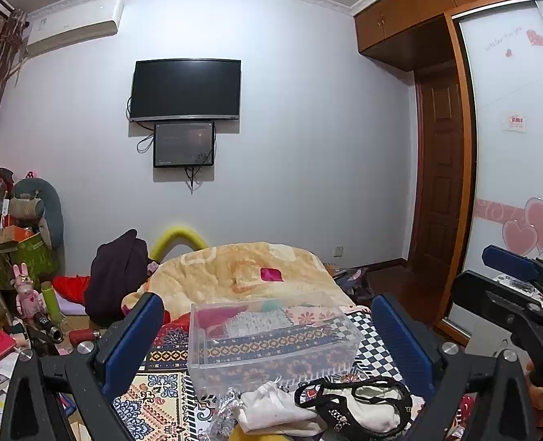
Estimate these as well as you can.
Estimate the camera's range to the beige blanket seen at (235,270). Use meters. 0.926 m
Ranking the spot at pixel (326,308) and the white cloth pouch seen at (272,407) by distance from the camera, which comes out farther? the spot at pixel (326,308)
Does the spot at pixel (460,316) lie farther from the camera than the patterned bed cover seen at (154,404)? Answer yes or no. yes
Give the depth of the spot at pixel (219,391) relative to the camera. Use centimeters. 29.3 cm
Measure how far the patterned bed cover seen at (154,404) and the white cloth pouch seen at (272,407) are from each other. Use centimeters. 19.2 cm
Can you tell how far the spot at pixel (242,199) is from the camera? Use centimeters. 173.0 cm
